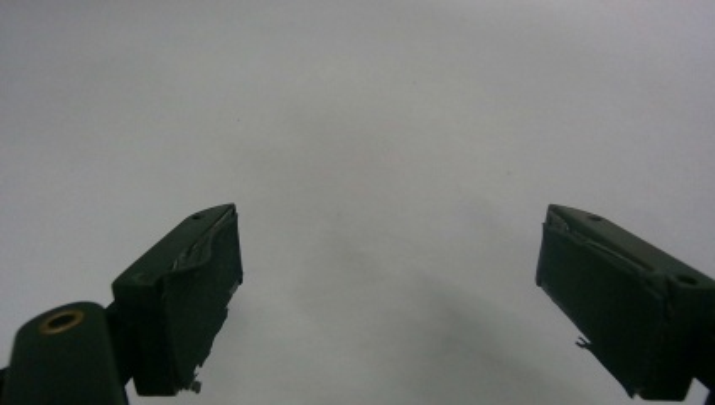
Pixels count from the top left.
deeper object, point (191, 115) vs point (44, 220)	Point (191, 115)
true distance point (395, 103) to point (44, 220)	14.4 cm
point (395, 103) camera depth	16.7 cm
point (152, 100) z distance from camera	15.9 cm
point (326, 49) depth	18.1 cm
